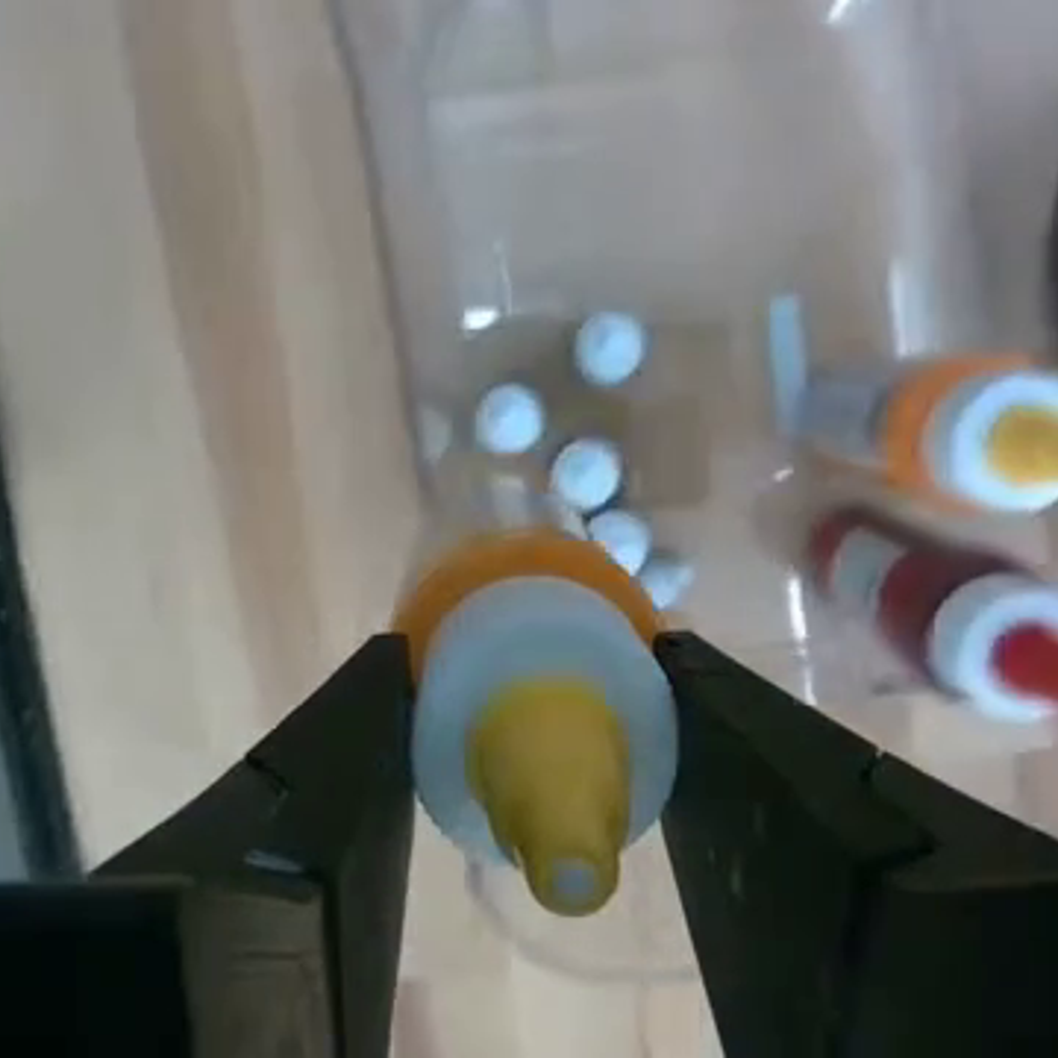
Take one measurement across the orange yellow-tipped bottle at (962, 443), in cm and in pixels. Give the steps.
Physical span ≈ 3.1 cm
Edges: (962, 357), (962, 504)
Apparent span = 504 − 357 = 147 px
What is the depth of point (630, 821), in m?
0.091
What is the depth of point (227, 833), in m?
0.063
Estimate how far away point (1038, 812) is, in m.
0.296
